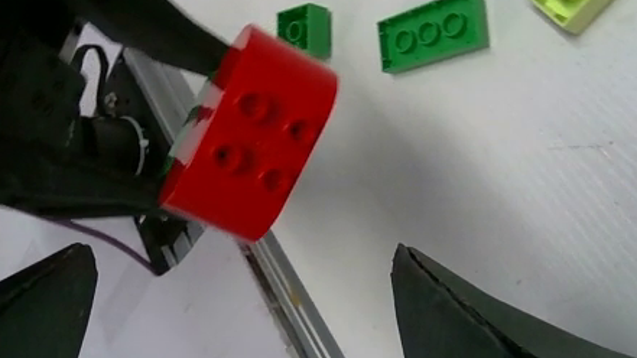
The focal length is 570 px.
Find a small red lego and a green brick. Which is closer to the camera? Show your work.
Small red lego: pixel (243, 153), depth ≈ 16.4 cm
Green brick: pixel (445, 28), depth ≈ 31.4 cm
Depths: 16.4 < 31.4
Closer: small red lego
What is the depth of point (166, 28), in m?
0.190
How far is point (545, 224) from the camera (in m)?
0.286
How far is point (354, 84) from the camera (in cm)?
37.4
